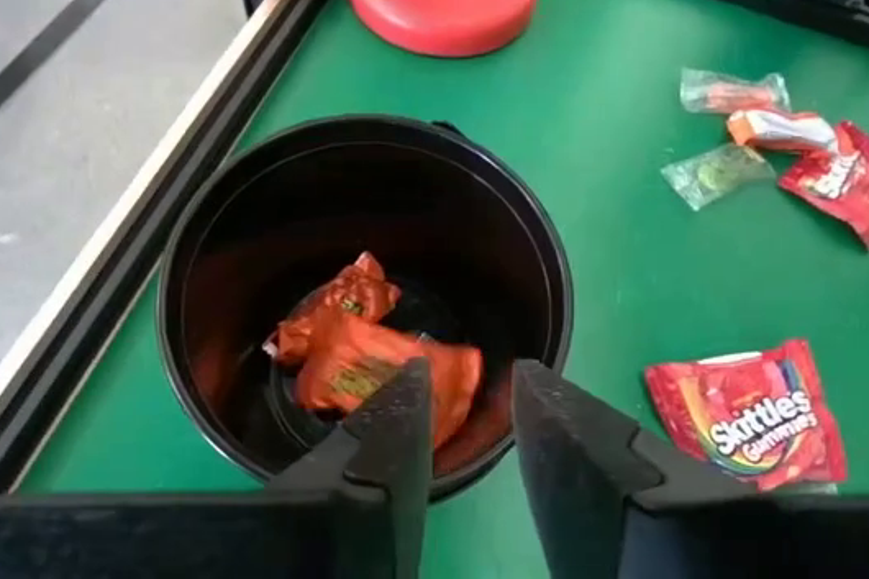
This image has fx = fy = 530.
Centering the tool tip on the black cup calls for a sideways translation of 0.042 meters to the left.
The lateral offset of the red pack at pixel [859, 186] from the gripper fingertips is 0.289 meters to the right.
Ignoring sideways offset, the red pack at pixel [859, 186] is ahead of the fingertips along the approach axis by 0.270 meters.
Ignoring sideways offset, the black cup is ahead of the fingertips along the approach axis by 0.153 meters.
